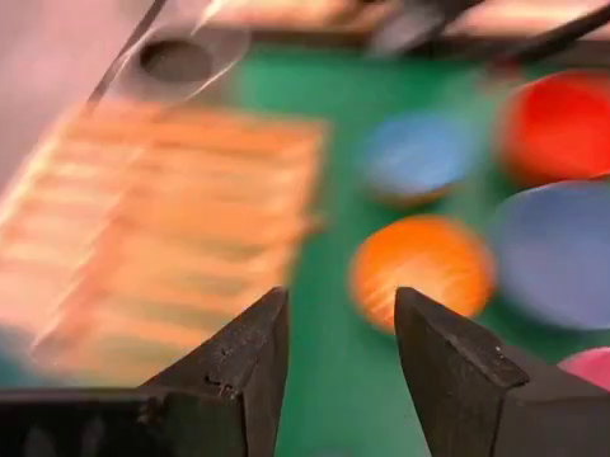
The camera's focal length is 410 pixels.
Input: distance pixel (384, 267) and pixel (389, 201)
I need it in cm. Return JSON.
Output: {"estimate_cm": 8.6}
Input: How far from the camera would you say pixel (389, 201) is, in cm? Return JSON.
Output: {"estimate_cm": 47.1}
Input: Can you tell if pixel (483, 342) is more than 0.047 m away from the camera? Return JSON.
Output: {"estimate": true}
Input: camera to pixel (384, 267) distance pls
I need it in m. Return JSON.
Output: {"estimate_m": 0.425}
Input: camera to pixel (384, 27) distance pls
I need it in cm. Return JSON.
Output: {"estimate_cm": 66.2}
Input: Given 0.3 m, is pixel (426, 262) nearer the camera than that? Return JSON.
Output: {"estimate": false}
